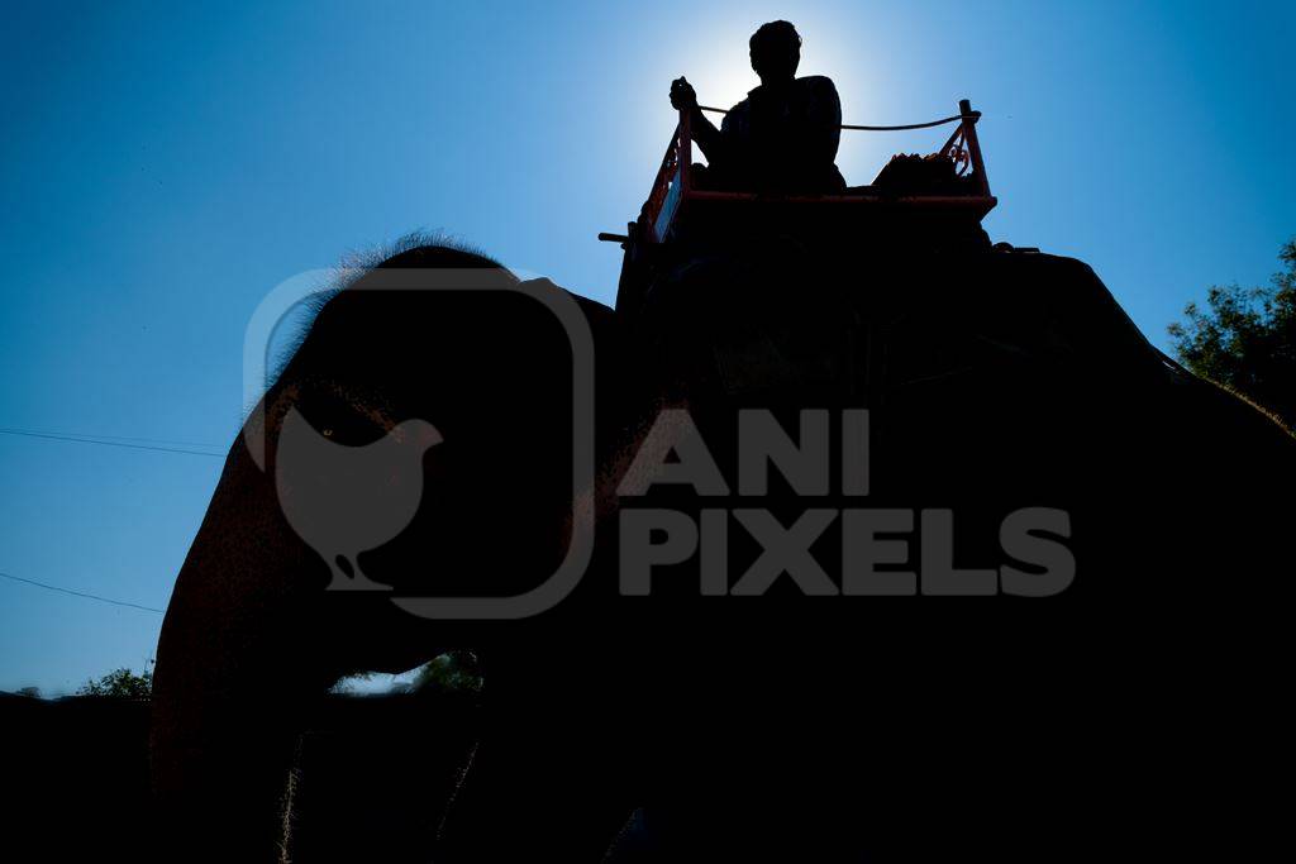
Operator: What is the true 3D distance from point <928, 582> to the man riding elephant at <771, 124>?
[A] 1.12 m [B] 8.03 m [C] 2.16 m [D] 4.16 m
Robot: C
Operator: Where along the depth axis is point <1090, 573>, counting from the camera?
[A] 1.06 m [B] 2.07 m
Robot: B
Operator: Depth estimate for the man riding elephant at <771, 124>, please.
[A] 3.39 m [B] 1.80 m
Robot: A
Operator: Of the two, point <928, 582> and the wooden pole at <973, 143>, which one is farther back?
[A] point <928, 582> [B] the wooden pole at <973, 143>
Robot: B
